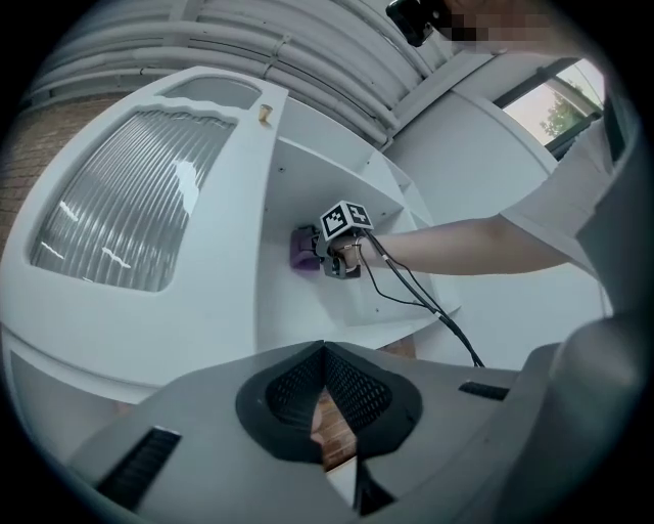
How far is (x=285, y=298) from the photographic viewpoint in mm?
377

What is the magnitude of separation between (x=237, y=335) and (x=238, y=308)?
0.69 inches

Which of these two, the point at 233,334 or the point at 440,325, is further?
the point at 440,325

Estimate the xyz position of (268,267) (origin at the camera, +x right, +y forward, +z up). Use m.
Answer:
(-0.151, 0.381, -0.015)

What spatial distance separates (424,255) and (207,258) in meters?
0.282

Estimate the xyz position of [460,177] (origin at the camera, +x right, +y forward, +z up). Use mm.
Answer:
(851, 730, 539)

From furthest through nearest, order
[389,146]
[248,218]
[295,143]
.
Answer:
[389,146]
[295,143]
[248,218]

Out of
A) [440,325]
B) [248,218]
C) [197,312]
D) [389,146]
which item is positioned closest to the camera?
[197,312]

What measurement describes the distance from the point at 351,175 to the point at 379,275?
315 mm

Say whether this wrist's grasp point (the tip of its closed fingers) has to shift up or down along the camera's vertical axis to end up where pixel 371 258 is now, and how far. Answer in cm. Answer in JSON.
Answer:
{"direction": "up", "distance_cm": 6.0}

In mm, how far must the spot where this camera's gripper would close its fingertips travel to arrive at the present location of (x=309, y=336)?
302

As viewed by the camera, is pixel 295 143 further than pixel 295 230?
No

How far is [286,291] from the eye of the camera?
0.386 metres

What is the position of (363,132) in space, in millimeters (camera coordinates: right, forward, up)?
(284, 986, 1015)

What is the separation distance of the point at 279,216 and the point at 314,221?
0.333ft

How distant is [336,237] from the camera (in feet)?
1.087

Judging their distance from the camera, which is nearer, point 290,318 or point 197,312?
point 197,312

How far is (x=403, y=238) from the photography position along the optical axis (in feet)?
0.853

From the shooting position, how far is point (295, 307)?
15.11 inches

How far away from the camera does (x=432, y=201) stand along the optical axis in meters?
0.886

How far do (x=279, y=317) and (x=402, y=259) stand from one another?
0.298 m

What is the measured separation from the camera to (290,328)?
0.355 m

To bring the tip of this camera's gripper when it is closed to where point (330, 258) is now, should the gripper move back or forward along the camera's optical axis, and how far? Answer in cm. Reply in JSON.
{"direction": "forward", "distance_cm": 23.0}

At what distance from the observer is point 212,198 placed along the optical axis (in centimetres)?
10.8

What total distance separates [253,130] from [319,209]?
0.250m

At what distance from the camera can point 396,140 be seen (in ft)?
3.705

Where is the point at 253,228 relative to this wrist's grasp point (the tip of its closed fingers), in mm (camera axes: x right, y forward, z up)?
(-69, 10, 81)
